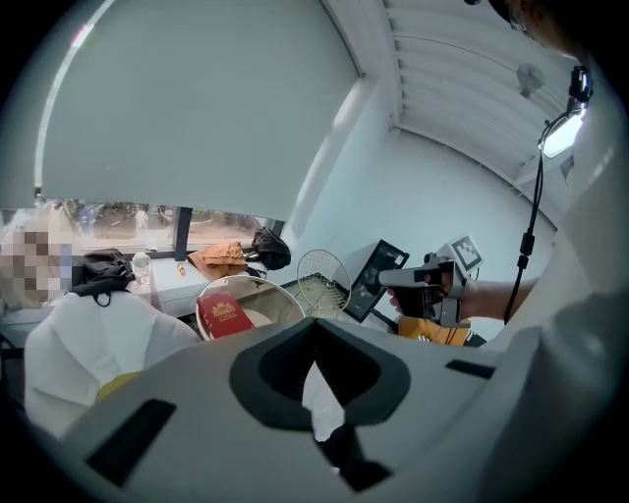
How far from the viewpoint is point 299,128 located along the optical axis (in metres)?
0.988

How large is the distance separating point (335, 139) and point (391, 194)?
118.7 centimetres

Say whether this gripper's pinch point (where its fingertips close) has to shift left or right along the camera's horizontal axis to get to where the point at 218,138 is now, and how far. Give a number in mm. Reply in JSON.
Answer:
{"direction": "left", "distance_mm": 537}

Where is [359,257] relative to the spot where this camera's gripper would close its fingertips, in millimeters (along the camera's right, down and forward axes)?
(662, 89, 2111)

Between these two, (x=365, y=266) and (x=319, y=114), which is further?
(x=365, y=266)

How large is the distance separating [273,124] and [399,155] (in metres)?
1.960

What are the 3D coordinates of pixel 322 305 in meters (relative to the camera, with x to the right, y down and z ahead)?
(0.094, 0.726, 1.834)

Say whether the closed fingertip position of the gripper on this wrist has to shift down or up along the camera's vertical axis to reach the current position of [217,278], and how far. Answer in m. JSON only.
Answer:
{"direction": "down", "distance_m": 0.145}

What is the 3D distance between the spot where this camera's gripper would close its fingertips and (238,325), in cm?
64.3

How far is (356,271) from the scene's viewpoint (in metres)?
2.253

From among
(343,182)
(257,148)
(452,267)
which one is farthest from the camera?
(343,182)

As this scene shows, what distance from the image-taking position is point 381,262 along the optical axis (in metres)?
1.786

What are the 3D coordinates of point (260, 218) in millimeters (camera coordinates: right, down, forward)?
(-637, -352, 1662)

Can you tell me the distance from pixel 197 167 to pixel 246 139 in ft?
1.120

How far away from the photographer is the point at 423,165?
5.708ft

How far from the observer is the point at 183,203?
653 mm

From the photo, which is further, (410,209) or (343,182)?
(410,209)

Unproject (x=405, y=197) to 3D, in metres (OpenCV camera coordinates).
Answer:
(1.295, -0.732, 1.895)

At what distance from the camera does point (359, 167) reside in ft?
5.617

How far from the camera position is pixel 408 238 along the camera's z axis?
6.297ft

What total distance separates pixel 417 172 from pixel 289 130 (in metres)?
1.900

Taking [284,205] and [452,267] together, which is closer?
[452,267]

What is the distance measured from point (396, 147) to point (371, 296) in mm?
2242

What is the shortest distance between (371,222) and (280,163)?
154.6cm

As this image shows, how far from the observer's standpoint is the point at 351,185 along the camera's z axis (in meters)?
1.800

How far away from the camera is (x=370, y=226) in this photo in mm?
2122

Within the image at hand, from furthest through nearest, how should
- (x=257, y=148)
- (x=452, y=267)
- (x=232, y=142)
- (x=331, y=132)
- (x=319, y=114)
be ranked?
(x=331, y=132) > (x=319, y=114) > (x=257, y=148) > (x=232, y=142) > (x=452, y=267)
